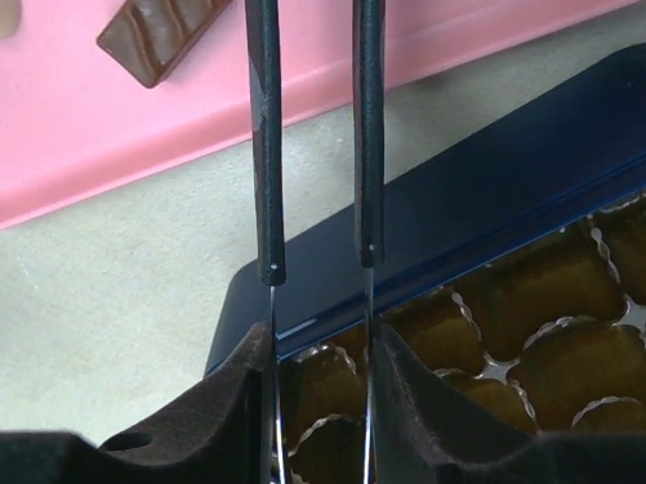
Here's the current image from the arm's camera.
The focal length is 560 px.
distance from the dark rectangular chocolate located at (164,18) to point (481,84)	0.094 m
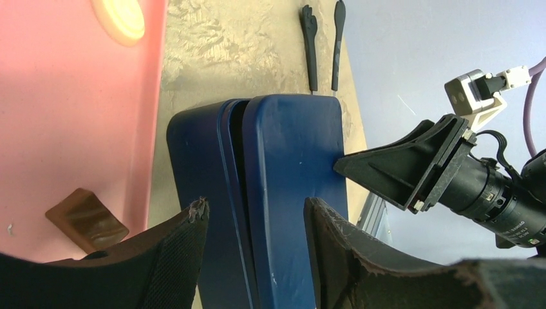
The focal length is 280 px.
distance from the tray located at (64,116) to the cream chocolate located at (118,15)	0.068 m
